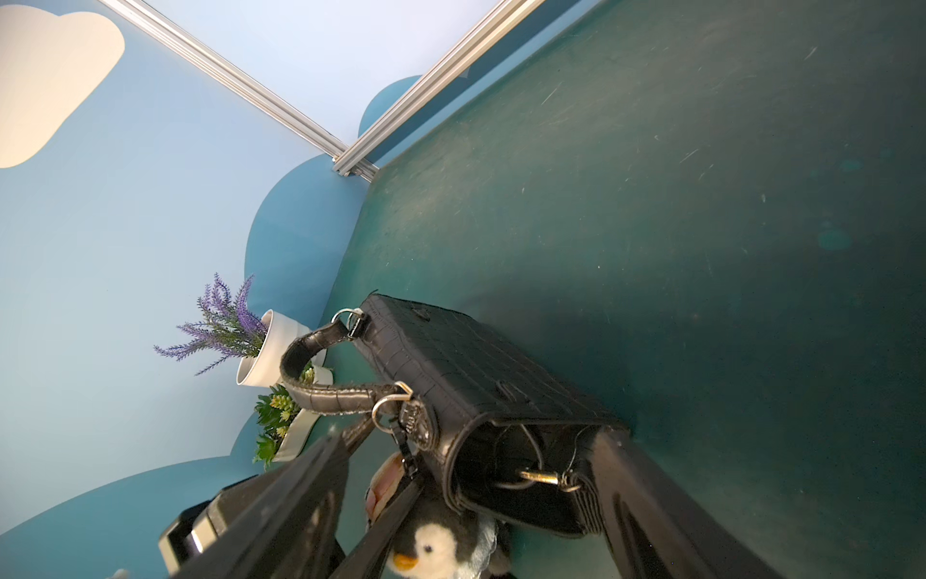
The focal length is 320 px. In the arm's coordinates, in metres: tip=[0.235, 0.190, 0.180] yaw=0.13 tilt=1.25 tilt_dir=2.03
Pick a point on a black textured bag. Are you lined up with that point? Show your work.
Black textured bag: pixel (497, 423)
Spot straight below the gripper: (667, 509)
Gap right in the picture: about -0.028 m
Gap up in the picture: about 0.027 m
Picture right, in the arm's axes = (cos(yaw), sin(yaw)) = (cos(0.13), sin(0.13)) = (0.992, 0.130)
Picture up, in the arm's axes = (-sin(yaw), cos(yaw)) = (-0.130, 0.992)
Move = gap right * picture right + gap up * picture up = -0.028 * (0.992, 0.130) + 0.027 * (-0.130, 0.992) = (-0.031, 0.023) m
Goal = tip + move = (0.235, 0.190) + (-0.031, 0.023) = (0.204, 0.213) m
Length of the move = sqrt((-0.031)^2 + 0.023^2) = 0.039 m
Lined up (within 0.02 m)? 0.039 >= 0.02, so no
